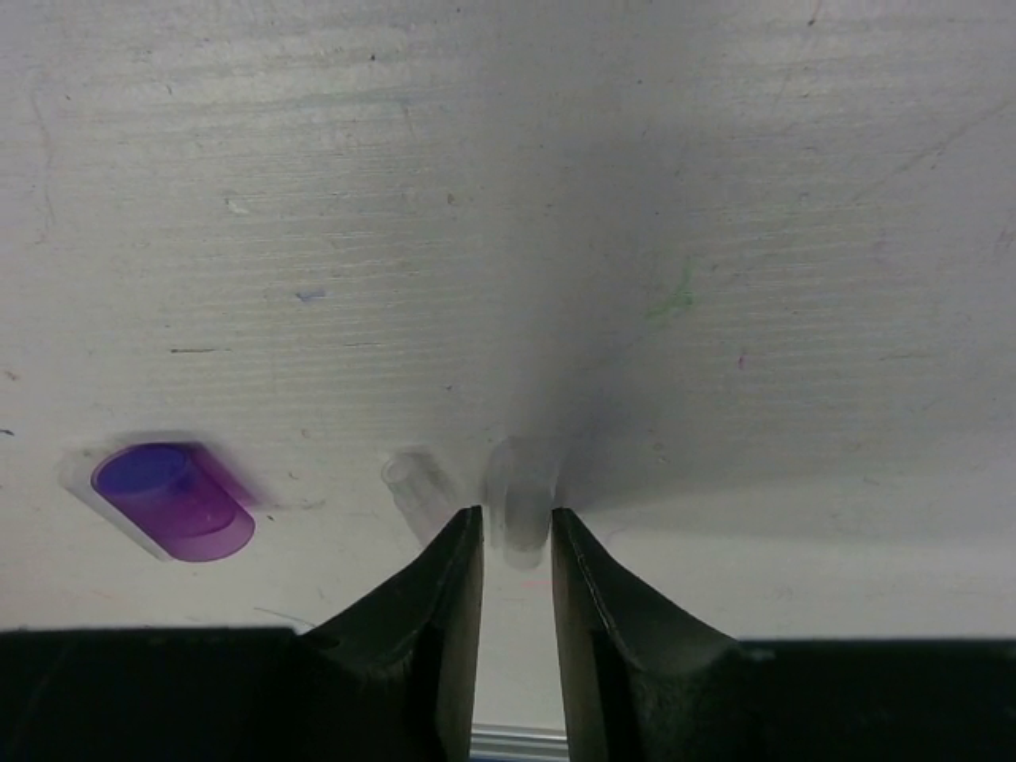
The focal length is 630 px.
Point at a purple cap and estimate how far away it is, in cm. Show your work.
Location: (172, 500)
Edges: (124, 449), (239, 549)
Apparent span = √((239 - 124)² + (549 - 449)²) = 152 px
Physical span ≈ 3.7 cm
Distance = focal length · physical span / apparent span = 630 · 3.7 / 152 = 15.3 cm
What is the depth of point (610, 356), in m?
0.11
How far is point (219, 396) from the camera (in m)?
0.13
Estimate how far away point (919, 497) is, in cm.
13.7
